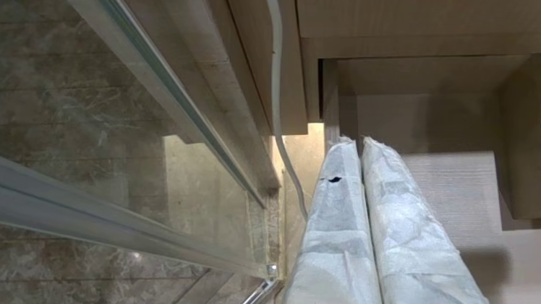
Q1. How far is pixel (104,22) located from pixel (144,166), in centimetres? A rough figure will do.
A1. 9

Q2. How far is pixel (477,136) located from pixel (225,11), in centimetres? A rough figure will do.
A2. 42

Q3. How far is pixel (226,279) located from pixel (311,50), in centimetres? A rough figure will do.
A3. 50

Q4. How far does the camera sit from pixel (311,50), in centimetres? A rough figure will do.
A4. 51

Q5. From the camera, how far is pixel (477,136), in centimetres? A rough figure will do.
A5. 64

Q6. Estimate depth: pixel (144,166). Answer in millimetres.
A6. 308

